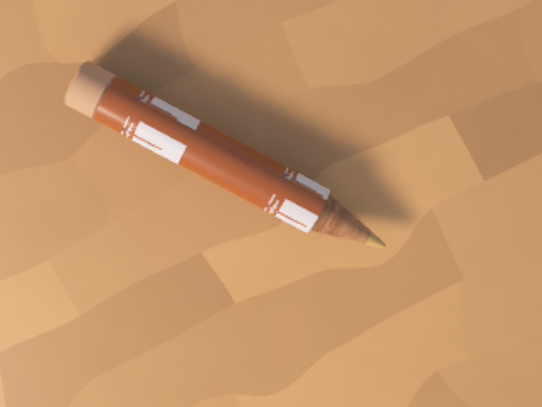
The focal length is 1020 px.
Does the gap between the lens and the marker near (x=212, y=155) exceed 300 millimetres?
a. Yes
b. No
a
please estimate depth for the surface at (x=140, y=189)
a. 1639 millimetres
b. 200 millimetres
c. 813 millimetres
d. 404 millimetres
d
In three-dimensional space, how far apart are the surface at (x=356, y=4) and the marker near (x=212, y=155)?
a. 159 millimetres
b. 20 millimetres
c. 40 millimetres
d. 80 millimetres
d
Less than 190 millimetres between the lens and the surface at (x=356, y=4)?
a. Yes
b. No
b
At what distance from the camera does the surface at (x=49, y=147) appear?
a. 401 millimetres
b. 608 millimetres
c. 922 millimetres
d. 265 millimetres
a
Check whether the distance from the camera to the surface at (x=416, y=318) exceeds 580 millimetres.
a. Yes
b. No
b
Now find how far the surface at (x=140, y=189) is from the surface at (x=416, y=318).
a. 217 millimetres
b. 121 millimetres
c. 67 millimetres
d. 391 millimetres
b
